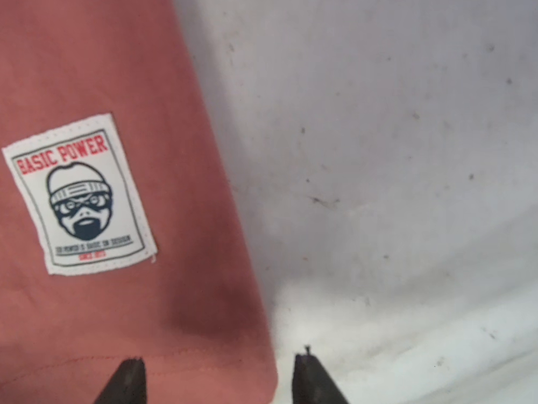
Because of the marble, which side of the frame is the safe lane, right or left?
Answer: left
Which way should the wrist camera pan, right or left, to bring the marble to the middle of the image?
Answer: right
